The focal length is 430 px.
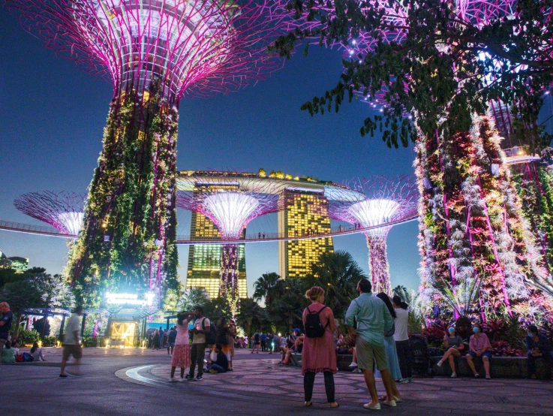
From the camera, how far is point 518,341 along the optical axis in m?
10.5

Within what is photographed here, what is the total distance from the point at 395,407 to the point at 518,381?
5.04 meters

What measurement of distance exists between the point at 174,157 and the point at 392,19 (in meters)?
25.9

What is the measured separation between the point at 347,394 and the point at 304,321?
6.32 ft

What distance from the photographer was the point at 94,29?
27000mm

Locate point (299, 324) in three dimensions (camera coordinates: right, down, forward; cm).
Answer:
(207, 1065, 3944)

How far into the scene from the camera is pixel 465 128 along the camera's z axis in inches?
286

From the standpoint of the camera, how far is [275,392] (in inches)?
272

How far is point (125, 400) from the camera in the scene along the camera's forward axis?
215 inches

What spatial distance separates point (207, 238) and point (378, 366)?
5378 centimetres

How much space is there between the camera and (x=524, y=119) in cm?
751

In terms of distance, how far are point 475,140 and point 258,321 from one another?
180 ft

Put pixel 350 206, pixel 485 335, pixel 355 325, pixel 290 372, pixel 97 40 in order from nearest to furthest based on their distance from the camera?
pixel 355 325
pixel 485 335
pixel 290 372
pixel 97 40
pixel 350 206

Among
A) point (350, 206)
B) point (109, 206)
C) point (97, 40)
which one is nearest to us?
point (97, 40)

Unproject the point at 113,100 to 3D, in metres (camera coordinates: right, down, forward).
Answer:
(-13.44, -8.89, 35.44)

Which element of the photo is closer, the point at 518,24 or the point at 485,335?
the point at 518,24

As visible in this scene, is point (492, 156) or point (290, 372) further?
point (492, 156)

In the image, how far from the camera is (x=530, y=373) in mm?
9180

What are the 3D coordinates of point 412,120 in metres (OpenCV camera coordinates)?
(2.31, -1.48, 7.29)

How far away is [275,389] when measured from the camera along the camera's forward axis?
290 inches

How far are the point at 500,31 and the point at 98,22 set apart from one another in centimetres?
2533

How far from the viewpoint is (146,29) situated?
3538 cm

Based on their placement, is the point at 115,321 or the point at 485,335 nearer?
the point at 485,335
